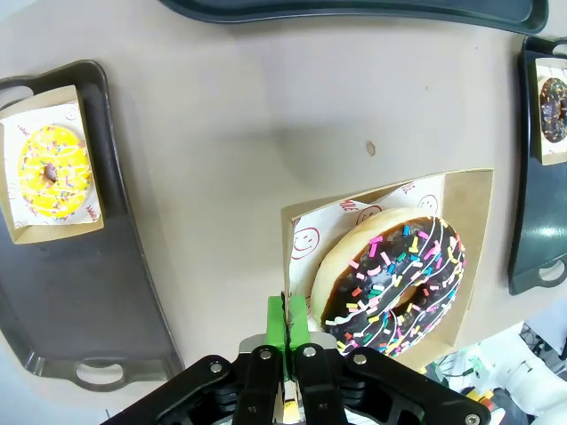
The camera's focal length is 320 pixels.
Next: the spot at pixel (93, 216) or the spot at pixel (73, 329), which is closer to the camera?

Pretty sure it's the spot at pixel (93, 216).

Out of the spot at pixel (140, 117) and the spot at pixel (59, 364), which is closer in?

Closer: the spot at pixel (140, 117)

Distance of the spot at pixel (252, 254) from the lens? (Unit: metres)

I'd estimate 0.351 meters.

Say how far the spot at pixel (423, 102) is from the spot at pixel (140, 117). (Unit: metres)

Roughly 0.302 meters in a straight line.

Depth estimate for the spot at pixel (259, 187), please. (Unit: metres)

Estimated at 0.330 meters.

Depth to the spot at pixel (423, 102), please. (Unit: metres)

Depth: 0.322 meters.

